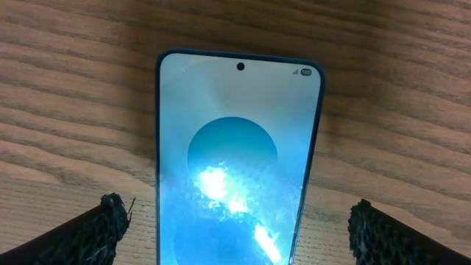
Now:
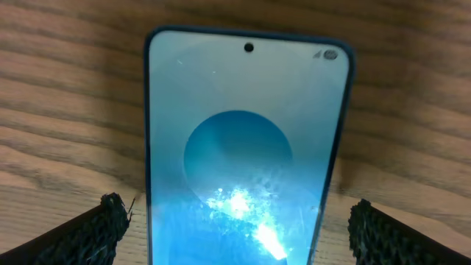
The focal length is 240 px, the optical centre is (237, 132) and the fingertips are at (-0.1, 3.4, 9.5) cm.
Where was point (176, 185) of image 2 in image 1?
[181, 180]
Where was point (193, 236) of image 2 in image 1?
[195, 223]
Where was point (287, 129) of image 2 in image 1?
[272, 132]
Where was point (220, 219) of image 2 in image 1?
[218, 208]
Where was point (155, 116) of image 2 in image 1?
[164, 122]
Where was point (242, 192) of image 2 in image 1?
[236, 184]
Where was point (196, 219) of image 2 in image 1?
[198, 208]
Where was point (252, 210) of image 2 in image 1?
[244, 200]
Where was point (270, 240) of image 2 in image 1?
[260, 226]
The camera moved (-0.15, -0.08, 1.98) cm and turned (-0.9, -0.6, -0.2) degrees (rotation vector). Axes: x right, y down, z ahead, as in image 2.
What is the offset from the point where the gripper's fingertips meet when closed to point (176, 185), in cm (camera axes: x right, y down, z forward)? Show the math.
Match in image 1: (181, 180)
Lens distortion: small, but there's too little parallax to triangulate reliably
Depth ≈ 9.6 cm
Right of the camera = (x - centre x) * depth / focal length = (176 - 237) * 9.6 / 240 = -2.4 cm
Down from the camera = (y - centre y) * depth / focal length = (185 - 132) * 9.6 / 240 = 2.1 cm
Offset = (right, down, depth) - fingertips = (-2.4, 2.1, 9.6) - (-0.1, 3.4, 9.5) = (-2.3, -1.3, 0.1) cm
Between the fingers? maybe
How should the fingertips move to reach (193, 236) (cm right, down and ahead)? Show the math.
Match in image 1: (195, 223)
Lens distortion: small
With the camera's turn undone = (195, 223) rotated by (0.9, 0.6, 0.2) degrees = (198, 218)
Parallax in y = 218 - 236 = -18 px
Pixels from centre = 218 - 132 = 86 px
Depth = (focal length * move down - pixels from centre * move ahead) / parallax = (240 * (-0.08) - 86 * 1.98) / (-18) = (-19.2 - 170.28) / (-18) = -189.48 / (-18) = 10.5 cm
Right of the camera = (x - centre x) * depth / focal length = (193 - 237) * 10.5 / 240 = -1.9 cm
Down from the camera = (y - centre y) * depth / focal length = (236 - 132) * 10.5 / 240 = 4.5 cm
Offset = (right, down, depth) - fingertips = (-1.9, 4.5, 10.5) - (-0.1, 3.4, 9.5) = (-1.8, 1.1, 1.0) cm
Between the fingers? maybe
